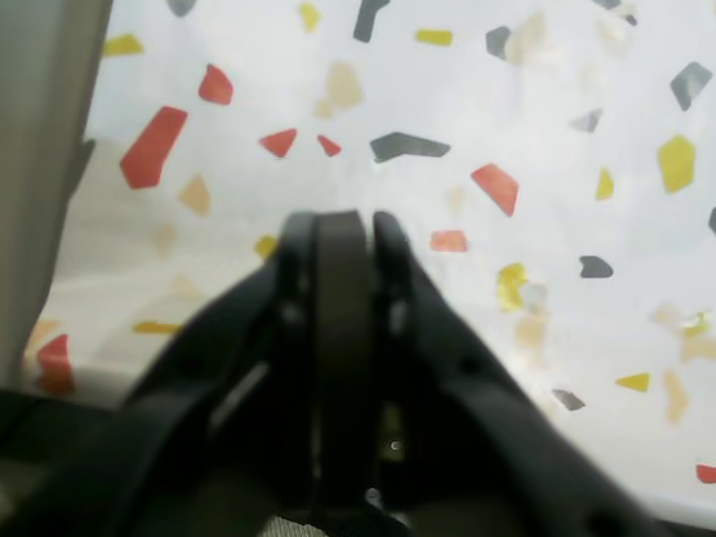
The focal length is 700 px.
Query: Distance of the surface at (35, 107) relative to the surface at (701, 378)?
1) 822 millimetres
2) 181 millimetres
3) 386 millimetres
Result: 2
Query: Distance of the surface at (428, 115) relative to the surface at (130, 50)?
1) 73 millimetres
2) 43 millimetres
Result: 1
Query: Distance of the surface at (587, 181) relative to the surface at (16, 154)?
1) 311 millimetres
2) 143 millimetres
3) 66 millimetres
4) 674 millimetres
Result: 2
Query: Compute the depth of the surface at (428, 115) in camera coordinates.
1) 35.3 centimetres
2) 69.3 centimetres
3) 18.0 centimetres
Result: 3
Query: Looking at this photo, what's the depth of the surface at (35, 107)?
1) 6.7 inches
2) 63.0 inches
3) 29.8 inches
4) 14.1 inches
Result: 1
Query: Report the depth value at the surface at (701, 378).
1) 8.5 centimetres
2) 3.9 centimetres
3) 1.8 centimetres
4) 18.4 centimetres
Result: 4
